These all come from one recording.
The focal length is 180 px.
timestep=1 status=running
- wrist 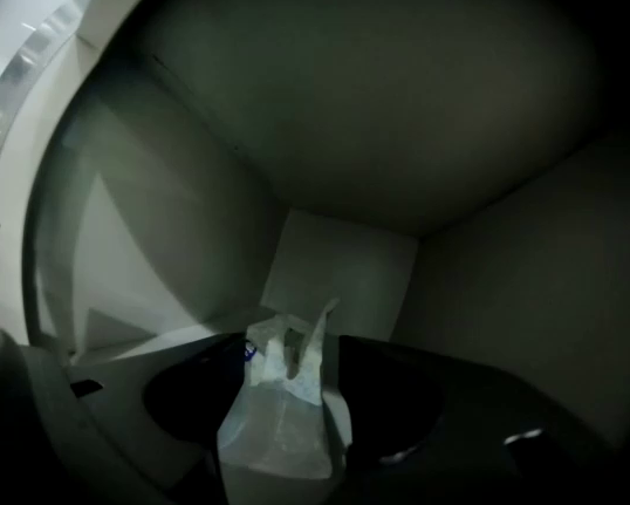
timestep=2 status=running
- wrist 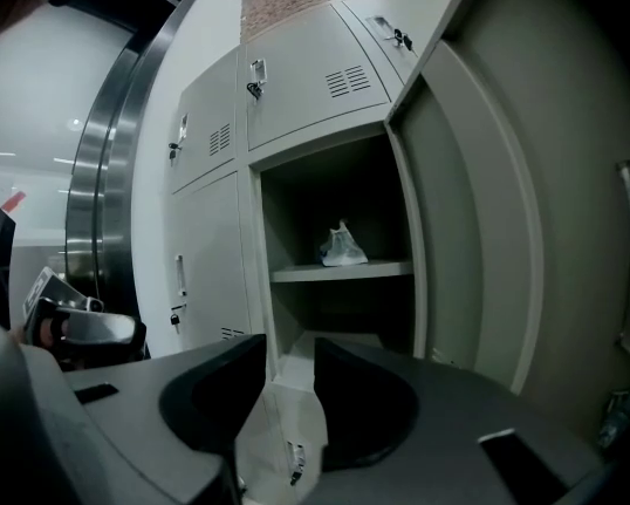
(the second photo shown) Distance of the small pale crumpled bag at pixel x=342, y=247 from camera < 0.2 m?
No.
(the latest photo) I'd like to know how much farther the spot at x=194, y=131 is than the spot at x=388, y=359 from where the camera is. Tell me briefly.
Measured from the camera, the spot at x=194, y=131 sits behind the spot at x=388, y=359 by 0.302 m.
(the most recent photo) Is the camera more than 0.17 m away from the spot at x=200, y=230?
Yes.
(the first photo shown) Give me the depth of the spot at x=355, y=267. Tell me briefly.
The range from the camera to the spot at x=355, y=267 is 0.352 m.
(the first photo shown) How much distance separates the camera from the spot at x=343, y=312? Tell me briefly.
Along the camera's viewing axis, the spot at x=343, y=312 is 0.348 m out.
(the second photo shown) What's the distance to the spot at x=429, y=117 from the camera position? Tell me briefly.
Looking through the camera, the spot at x=429, y=117 is about 0.151 m away.
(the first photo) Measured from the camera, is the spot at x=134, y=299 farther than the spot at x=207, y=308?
No.
